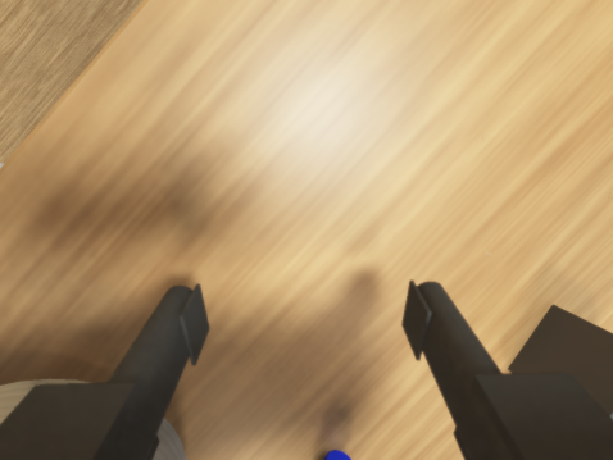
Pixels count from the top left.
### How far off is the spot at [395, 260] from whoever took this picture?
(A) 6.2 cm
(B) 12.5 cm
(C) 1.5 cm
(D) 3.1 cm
B

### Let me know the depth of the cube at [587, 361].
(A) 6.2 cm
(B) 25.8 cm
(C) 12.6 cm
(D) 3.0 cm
C

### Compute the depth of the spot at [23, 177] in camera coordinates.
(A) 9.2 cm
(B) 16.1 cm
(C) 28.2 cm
A

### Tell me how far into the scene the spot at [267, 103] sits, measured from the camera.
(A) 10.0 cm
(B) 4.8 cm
A

